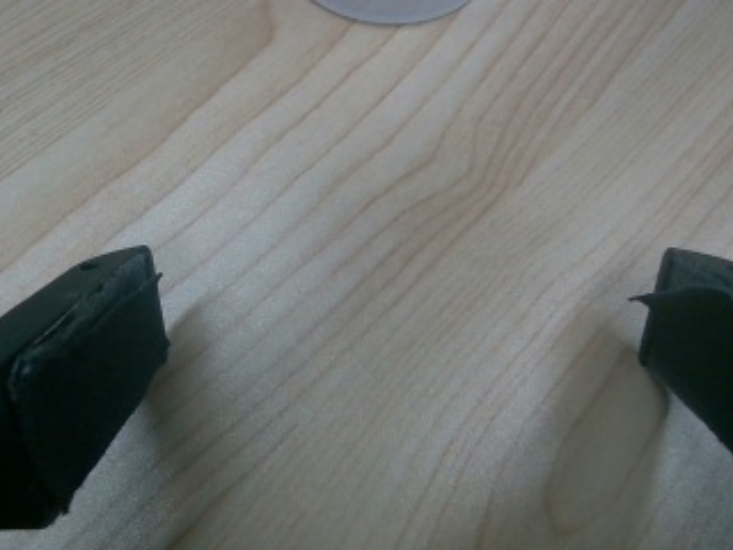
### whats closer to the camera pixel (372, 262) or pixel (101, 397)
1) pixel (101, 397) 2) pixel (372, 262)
1

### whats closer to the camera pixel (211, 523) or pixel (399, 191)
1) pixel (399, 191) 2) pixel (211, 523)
2

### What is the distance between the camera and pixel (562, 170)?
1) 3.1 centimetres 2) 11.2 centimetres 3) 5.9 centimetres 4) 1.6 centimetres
2

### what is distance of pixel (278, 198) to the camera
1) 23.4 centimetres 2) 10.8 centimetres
2

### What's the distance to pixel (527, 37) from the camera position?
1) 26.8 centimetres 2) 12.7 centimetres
2

